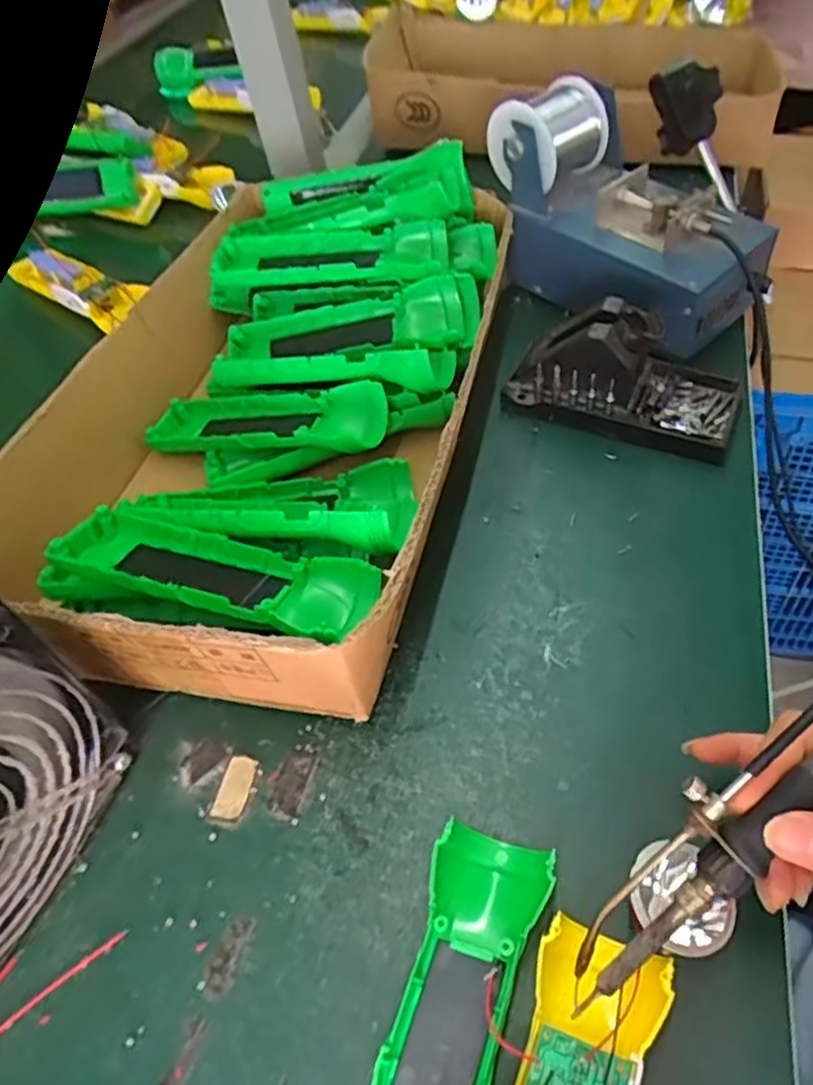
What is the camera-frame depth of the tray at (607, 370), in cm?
49.2
